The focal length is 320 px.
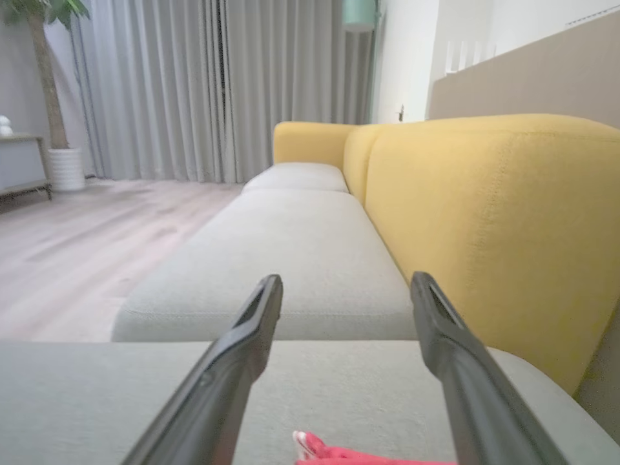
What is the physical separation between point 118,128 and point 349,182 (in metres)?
2.808

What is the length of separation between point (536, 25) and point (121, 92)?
3608mm

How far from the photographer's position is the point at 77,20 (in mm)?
3262

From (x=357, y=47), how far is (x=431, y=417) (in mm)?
3655

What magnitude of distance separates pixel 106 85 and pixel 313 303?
3.842 meters

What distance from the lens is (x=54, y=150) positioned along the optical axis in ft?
9.274

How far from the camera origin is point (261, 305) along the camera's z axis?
96 millimetres

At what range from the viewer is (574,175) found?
41.8 cm

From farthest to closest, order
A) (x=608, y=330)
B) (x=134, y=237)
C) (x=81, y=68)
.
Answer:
(x=81, y=68), (x=134, y=237), (x=608, y=330)

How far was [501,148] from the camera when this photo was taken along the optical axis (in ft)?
1.500

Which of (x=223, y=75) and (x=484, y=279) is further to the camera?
(x=223, y=75)

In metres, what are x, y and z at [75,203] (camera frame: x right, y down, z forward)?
(-1.786, -0.214, 2.597)

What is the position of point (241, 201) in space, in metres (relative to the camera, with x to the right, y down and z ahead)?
(-0.252, -0.112, 1.234)

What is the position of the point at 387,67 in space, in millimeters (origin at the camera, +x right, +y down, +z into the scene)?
(633, -1347, 2644)

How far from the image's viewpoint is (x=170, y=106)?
3.476 meters

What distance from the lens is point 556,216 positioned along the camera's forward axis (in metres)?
0.429

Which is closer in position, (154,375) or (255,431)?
(255,431)

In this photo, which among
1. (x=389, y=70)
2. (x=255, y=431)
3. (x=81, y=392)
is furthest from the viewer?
(x=389, y=70)

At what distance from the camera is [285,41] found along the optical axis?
3296mm

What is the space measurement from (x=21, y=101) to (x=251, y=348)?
370.1 centimetres

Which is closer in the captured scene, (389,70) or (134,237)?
(134,237)

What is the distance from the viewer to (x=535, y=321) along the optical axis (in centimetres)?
48.0

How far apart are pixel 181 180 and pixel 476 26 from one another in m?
3.125
